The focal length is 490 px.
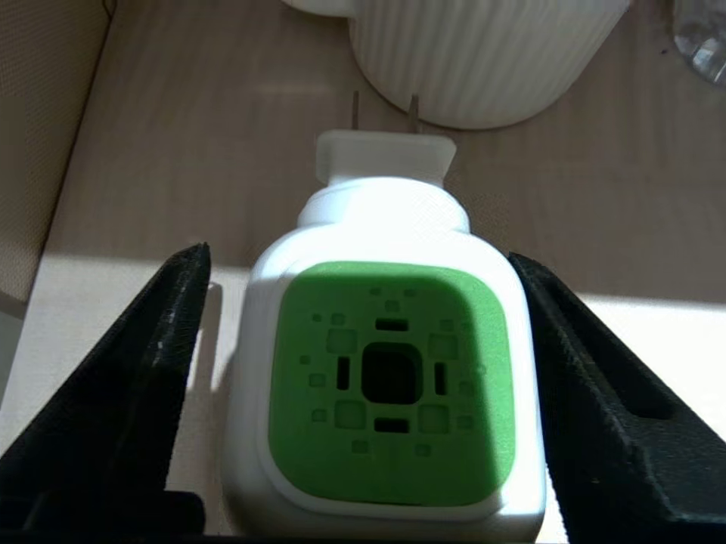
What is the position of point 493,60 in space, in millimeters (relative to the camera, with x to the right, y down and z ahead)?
(39, -65, 156)

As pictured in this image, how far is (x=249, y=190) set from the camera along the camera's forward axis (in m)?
0.181

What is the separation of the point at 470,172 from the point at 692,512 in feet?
0.451

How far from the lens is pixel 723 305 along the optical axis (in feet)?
0.588

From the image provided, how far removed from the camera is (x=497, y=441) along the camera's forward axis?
0.076 meters

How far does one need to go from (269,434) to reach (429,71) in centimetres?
13.5

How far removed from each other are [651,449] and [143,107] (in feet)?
0.637

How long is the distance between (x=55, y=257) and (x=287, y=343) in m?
0.133

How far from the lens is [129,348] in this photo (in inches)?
3.36

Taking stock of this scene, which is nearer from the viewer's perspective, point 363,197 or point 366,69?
point 363,197

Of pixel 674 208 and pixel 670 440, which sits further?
pixel 674 208

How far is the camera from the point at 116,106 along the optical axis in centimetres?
18.8

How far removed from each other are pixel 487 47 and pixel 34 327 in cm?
17.2

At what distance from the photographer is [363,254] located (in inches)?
3.57

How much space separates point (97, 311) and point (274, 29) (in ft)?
0.440

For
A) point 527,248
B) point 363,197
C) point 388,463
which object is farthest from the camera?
point 527,248

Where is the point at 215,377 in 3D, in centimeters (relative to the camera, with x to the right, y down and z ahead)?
(-4.9, 3.5, 16.0)

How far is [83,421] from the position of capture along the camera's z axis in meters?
0.072

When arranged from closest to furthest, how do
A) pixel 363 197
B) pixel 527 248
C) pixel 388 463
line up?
pixel 388 463 < pixel 363 197 < pixel 527 248

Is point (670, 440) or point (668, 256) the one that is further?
point (668, 256)

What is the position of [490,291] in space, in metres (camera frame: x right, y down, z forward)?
(0.023, 0.004, 0.092)

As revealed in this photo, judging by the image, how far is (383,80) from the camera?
0.600 ft

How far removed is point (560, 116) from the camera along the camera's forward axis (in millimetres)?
198
